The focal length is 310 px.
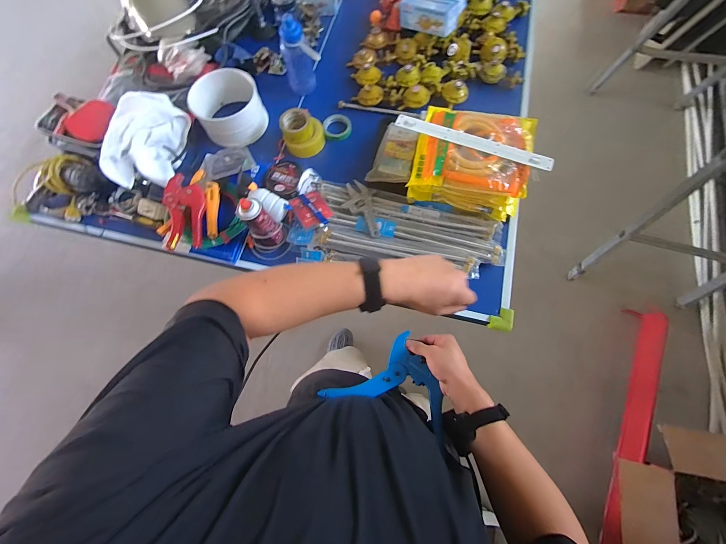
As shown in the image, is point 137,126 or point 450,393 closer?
point 450,393

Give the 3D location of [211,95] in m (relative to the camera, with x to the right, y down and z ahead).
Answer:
(-0.511, -0.594, 1.033)

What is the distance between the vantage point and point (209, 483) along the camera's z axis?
237mm

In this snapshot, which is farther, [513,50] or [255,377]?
[255,377]

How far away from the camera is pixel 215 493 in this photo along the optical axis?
231mm

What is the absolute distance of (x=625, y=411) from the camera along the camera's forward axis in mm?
1393

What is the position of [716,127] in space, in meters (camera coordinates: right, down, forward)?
(2.065, -0.845, 1.792)

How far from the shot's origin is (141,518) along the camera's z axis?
0.20 m

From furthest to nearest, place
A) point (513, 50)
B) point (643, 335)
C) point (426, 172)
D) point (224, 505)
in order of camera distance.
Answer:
point (643, 335)
point (513, 50)
point (426, 172)
point (224, 505)

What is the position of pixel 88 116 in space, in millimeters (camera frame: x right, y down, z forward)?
(-902, -511, 1008)

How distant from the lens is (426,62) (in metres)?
1.07

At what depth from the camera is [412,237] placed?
84.7 centimetres

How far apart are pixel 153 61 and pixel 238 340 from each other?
131.7 centimetres

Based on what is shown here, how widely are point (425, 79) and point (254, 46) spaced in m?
0.76

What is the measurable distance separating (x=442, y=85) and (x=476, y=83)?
0.516ft

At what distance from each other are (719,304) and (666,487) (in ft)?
3.26

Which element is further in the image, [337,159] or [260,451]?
[337,159]

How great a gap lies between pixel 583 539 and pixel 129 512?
0.49m

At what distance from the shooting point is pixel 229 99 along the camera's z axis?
1107mm

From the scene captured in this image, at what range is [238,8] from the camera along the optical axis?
45.95 inches

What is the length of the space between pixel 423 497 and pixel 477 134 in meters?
0.79

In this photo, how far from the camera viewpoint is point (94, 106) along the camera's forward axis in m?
1.01

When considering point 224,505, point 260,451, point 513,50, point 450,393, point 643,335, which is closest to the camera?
point 224,505
